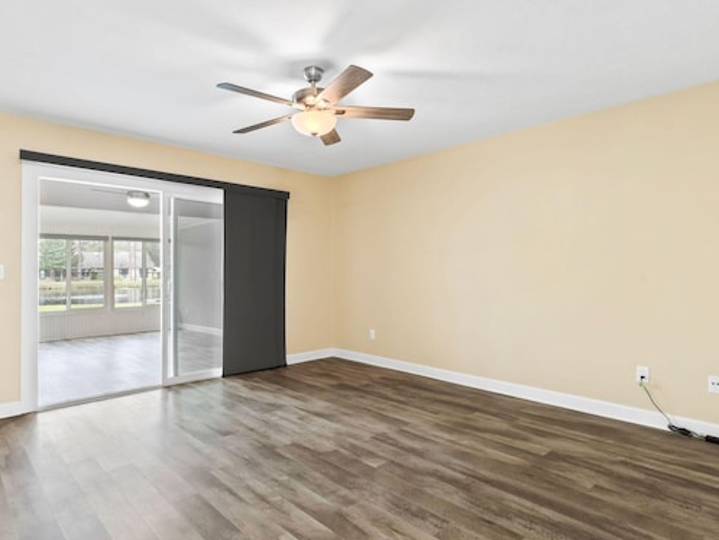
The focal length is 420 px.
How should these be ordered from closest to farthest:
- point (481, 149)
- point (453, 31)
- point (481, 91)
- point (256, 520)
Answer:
point (256, 520)
point (453, 31)
point (481, 91)
point (481, 149)

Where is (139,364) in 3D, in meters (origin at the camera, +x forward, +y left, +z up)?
(5.24, 2.88, -1.23)

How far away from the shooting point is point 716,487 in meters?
2.51

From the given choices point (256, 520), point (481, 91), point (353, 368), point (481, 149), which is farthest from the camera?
point (353, 368)

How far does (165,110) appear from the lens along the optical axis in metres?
3.37

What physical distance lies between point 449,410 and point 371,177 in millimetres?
3087

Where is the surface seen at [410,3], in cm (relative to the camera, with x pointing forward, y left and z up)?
(212, -25, 134)

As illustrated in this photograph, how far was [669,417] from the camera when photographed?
11.1 feet

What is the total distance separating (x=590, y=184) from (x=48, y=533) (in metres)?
4.37

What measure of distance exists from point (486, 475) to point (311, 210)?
13.2ft

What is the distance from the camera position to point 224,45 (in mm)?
2422

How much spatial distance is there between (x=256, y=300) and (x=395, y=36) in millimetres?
3449

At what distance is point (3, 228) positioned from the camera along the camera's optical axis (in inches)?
128

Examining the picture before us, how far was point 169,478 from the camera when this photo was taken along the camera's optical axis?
2351mm

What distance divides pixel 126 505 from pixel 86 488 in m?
0.35

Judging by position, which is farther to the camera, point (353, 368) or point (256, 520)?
point (353, 368)

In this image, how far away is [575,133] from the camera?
3.83m

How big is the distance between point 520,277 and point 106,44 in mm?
3812

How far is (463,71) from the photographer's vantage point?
289cm

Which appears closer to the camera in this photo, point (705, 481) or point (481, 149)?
point (705, 481)

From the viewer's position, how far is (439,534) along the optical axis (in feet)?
6.40

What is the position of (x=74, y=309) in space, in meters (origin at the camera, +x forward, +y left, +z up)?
(7.22, 5.21, -0.71)

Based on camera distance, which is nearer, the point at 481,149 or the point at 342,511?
the point at 342,511
